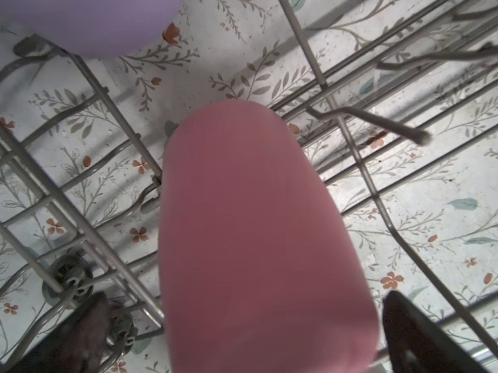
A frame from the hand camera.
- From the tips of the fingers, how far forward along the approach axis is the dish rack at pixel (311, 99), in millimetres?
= 122
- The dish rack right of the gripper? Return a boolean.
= true
